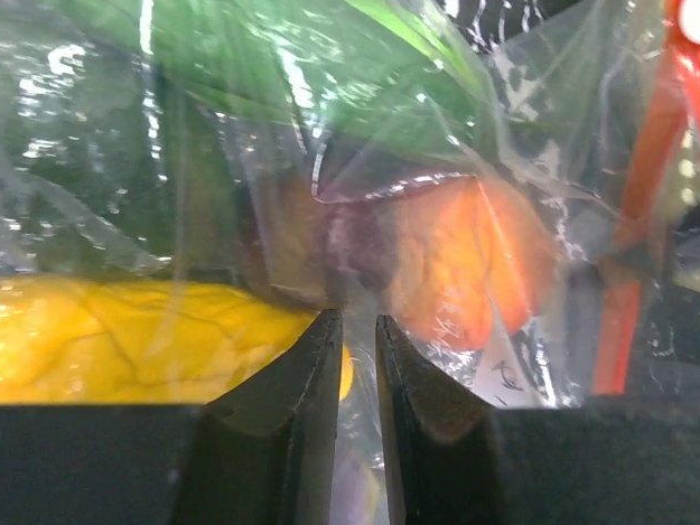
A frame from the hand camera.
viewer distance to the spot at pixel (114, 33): 15 centimetres.
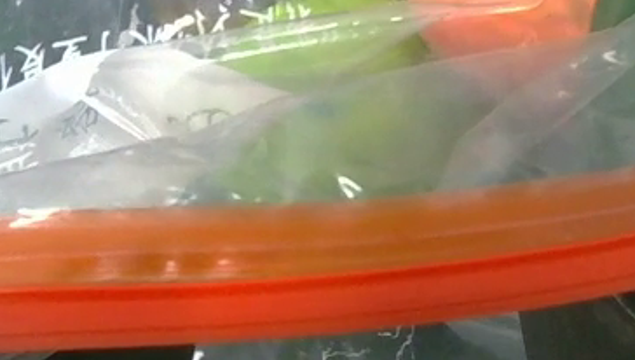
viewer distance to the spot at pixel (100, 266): 8 centimetres.
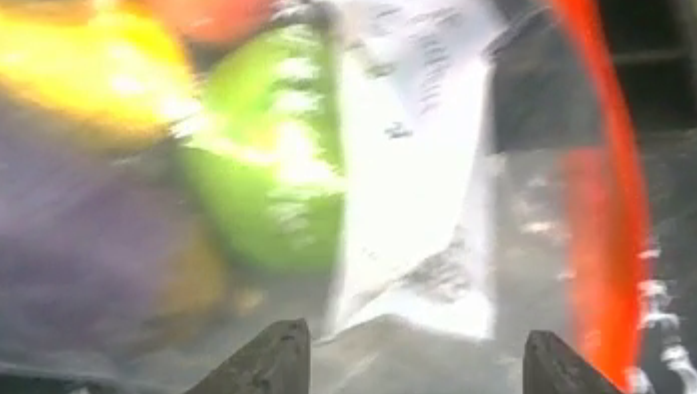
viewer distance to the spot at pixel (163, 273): 23 centimetres.
